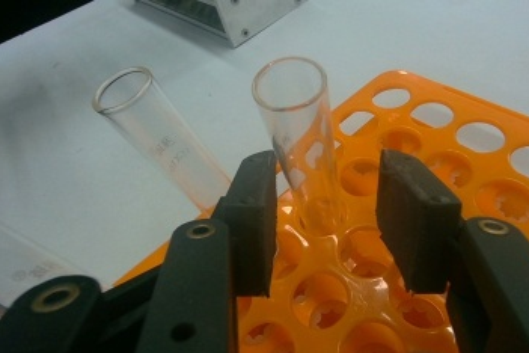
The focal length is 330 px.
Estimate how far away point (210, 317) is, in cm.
5.1
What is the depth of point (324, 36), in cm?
29.1
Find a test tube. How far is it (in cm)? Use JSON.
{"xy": [131, 101], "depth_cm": 7.3}
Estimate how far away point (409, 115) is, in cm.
14.5
